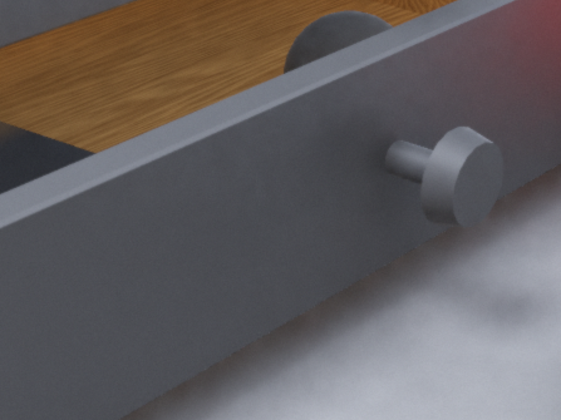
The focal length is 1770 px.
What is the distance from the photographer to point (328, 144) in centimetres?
46.2

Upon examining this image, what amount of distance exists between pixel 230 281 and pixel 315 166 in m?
0.04

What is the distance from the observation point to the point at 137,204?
412 mm

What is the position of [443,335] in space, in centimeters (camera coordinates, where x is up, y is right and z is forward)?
(-3.5, 4.6, 49.4)

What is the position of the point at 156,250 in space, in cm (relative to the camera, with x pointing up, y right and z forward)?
(-1.0, -2.9, 42.1)

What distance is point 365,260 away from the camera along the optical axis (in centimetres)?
49.2

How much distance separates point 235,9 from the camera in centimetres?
69.3

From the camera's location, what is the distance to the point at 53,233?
39.3 cm

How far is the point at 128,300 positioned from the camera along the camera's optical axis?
41.9 cm

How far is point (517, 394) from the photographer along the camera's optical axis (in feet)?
1.53

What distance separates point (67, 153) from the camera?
1.798 ft

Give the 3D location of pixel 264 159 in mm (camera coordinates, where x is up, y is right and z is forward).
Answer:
(13, -4, 443)

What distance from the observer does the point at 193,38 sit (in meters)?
0.66
